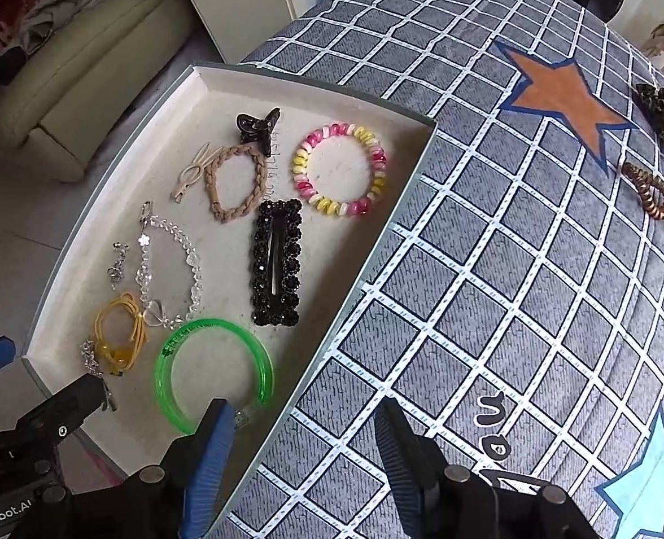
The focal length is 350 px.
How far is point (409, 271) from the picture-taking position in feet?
0.71

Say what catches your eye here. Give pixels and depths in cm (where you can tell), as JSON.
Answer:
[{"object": "brown coil hair tie", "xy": [649, 191]}, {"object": "checked cloth", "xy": [509, 302], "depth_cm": 20.3}]

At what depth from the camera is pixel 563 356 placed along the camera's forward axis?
189 millimetres

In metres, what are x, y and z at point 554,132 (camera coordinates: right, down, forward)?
(0.188, -0.122, 0.235)

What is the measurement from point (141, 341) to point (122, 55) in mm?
937

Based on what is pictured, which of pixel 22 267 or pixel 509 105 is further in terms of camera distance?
pixel 22 267

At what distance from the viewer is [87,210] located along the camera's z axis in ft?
0.75

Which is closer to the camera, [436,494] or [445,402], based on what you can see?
[436,494]

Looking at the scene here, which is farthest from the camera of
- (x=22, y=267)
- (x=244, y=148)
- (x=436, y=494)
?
(x=22, y=267)

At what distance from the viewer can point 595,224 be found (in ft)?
0.69

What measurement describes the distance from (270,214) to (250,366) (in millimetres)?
97

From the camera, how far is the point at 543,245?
0.691 ft

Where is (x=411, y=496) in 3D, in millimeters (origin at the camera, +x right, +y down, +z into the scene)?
(21, 55, 71)

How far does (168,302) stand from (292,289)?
0.288 feet

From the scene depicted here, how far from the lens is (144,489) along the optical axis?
0.06 meters

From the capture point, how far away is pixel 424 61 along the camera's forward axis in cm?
27.0

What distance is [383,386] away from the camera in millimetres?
198

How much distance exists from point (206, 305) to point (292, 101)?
6.72 inches
